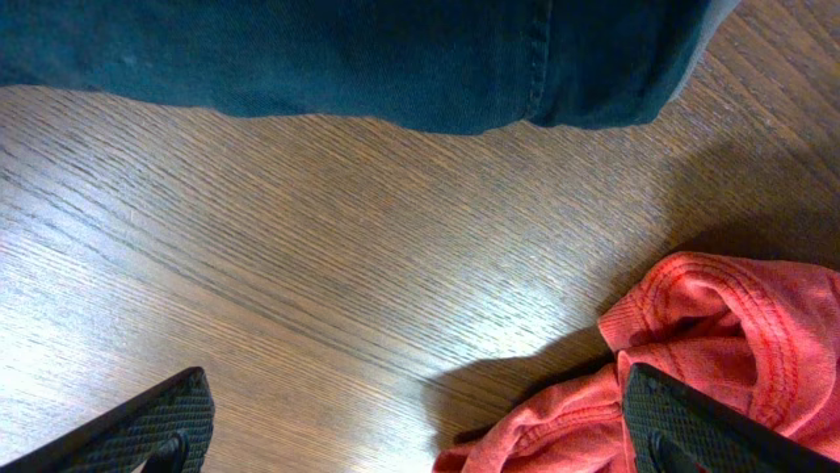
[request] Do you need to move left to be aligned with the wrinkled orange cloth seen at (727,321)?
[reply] nope
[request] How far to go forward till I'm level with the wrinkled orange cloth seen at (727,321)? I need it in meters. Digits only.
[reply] 0.058
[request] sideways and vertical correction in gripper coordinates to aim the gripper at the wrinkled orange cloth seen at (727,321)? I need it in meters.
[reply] right 0.116, down 0.025
